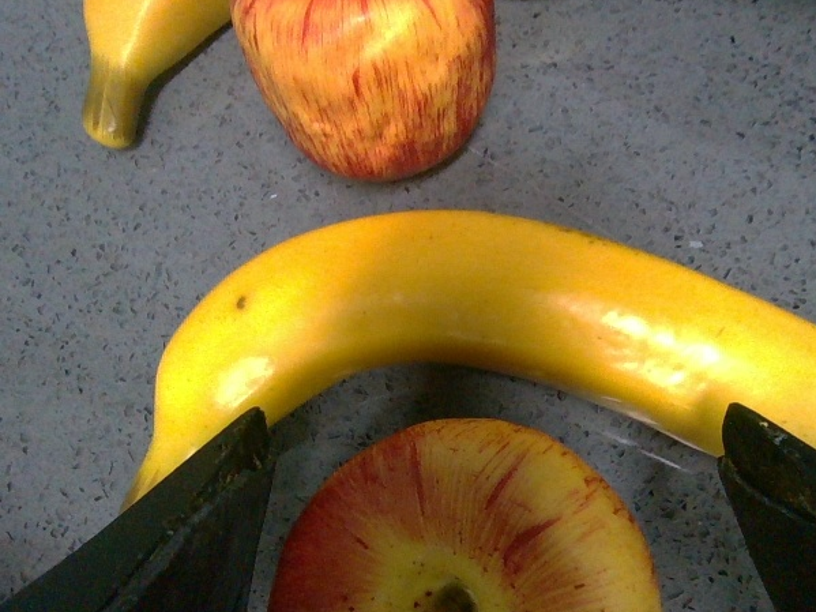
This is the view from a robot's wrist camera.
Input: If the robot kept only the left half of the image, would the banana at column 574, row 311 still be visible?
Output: no
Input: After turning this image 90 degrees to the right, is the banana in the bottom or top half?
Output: bottom
